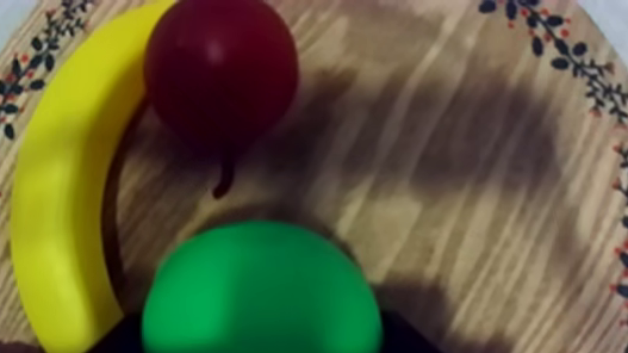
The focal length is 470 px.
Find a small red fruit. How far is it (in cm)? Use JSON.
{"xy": [221, 73], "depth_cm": 12.0}
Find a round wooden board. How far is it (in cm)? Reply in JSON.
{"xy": [460, 143], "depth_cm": 14.7}
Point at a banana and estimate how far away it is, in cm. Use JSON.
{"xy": [56, 191], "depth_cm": 13.1}
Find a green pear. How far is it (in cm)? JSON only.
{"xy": [262, 329], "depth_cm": 10.2}
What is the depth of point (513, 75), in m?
0.142
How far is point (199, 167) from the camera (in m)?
0.159
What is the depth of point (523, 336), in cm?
14.1
